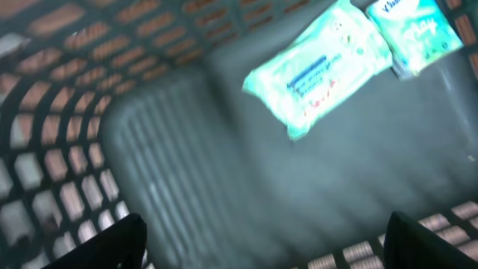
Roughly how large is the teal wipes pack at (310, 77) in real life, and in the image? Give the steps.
Actual size ≈ 12.1 cm
Opposite edges: (271, 110), (372, 25)
Size in pixels = sqrt((372 - 271)^2 + (110 - 25)^2) = 132 px
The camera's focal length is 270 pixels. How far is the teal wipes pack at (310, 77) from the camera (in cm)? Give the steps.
Depth = focal length * actual size / size in pixels = 270 * 12.1 / 132 = 24.8 cm
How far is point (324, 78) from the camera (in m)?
0.24
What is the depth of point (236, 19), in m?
0.22
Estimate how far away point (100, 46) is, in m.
0.18
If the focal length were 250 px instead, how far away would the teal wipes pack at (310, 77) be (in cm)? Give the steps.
Depth = focal length * actual size / size in pixels = 250 * 12.1 / 132 = 22.9 cm
